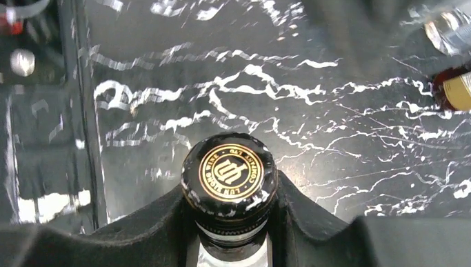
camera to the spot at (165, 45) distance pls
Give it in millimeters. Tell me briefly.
The spot at (165, 45) sits about 353 mm away.

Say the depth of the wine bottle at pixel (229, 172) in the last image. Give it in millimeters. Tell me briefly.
Looks like 93 mm.

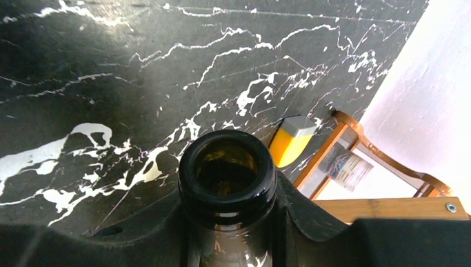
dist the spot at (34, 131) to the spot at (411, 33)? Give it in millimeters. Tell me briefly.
About 514 mm.

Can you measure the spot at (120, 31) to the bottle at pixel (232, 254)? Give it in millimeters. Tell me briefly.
It's about 97 mm.

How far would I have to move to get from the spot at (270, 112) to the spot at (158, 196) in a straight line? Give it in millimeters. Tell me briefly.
Looks like 117 mm.

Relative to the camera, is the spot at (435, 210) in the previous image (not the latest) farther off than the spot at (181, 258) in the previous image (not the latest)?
Yes.

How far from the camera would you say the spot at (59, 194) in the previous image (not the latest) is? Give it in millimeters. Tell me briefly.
Somewhere near 299 mm.

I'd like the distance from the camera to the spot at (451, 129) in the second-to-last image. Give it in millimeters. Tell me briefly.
Depth: 474 mm.

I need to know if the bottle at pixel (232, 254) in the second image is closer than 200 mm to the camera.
Yes.

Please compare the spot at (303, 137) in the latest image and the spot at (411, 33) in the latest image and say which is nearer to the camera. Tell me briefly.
That's the spot at (303, 137) in the latest image.

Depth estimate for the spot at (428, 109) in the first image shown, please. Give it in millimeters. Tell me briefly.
It's 465 mm away.

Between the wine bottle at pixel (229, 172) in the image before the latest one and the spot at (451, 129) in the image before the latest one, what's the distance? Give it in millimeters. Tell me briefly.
Close to 525 mm.

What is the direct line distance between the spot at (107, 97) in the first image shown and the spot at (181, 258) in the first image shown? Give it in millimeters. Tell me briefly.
I get 274 mm.

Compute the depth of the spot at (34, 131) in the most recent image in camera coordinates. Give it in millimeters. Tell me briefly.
Looks like 124 mm.

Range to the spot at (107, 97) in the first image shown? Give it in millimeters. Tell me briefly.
325 mm, roughly.

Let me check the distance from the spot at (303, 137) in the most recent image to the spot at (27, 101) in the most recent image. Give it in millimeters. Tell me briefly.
Roughly 233 mm.

